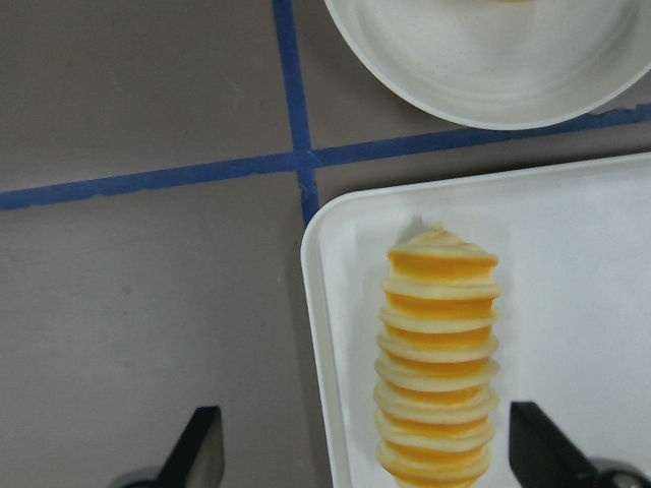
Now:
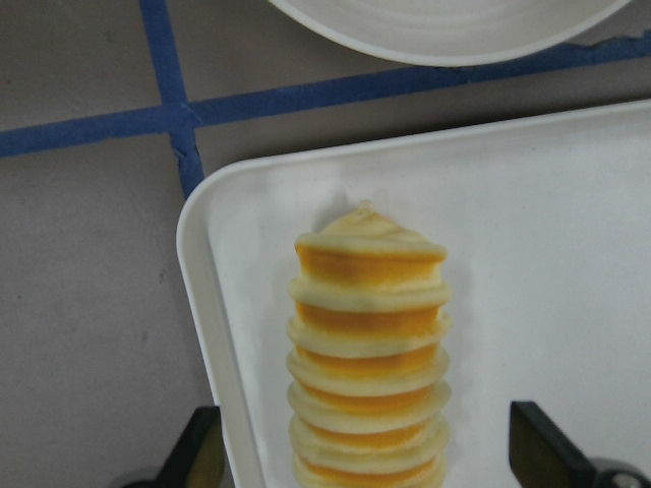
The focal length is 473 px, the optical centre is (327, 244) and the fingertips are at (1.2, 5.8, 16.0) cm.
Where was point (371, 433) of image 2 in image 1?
[444, 391]
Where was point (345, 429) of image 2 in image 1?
[424, 388]
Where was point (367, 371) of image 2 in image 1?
[443, 343]
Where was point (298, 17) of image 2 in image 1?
[399, 93]
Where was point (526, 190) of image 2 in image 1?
[553, 217]
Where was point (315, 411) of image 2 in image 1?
[401, 375]
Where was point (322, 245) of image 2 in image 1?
[412, 252]
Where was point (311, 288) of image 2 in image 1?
[403, 282]
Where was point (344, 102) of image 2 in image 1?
[423, 151]
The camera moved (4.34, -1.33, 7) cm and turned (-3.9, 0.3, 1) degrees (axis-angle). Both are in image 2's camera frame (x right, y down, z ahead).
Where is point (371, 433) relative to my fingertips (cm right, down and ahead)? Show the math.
Same point in image 1: (444, 391)
Lens distortion: small
Corrected for the turn = (444, 391) rotated by (3.9, -0.3, -1) degrees = (441, 354)
Shift in y = 354 - 433 = -79 px
Pixels from centre = 354 - 244 = 110 px
Depth = (focal length * move down - pixels from centre * move ahead) / shift = (473 * (-1.33) - 110 * 7) / (-79) = (-629.09 - 770) / (-79) = -1399.09 / (-79) = 17.7 cm
Right of the camera = (x - centre x) * depth / focal length = (371 - 327) * 17.7 / 473 = 1.6 cm
Down from the camera = (y - centre y) * depth / focal length = (433 - 244) * 17.7 / 473 = 7.1 cm
From the fingertips = (right, down, depth) - fingertips = (1.6, 7.1, 17.7) - (1.2, 5.8, 16.0) = (0.4, 1.3, 1.7) cm
Would closing now pinch that exact spot? no
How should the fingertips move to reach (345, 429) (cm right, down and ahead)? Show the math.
Same point in image 1: (424, 388)
Lens distortion: small
Corrected for the turn = (424, 388) rotated by (3.9, -0.3, -1) degrees = (422, 352)
Shift in x = 422 - 345 = 77 px
Pixels from centre = 422 - 327 = 95 px
Depth = (focal length * move right - pixels from centre * move ahead) / shift = (473 * 4.34 - 95 * 7) / 77 = (2052.82 - 665) / 77 = 1387.82 / 77 = 18.0 cm
Right of the camera = (x - centre x) * depth / focal length = (345 - 327) * 18.0 / 473 = 0.7 cm
Down from the camera = (y - centre y) * depth / focal length = (429 - 244) * 18.0 / 473 = 7.0 cm
From the fingertips = (right, down, depth) - fingertips = (0.7, 7.0, 18.0) - (1.2, 5.8, 16.0) = (-0.5, 1.2, 2.0) cm
Would closing now pinch that exact spot? no
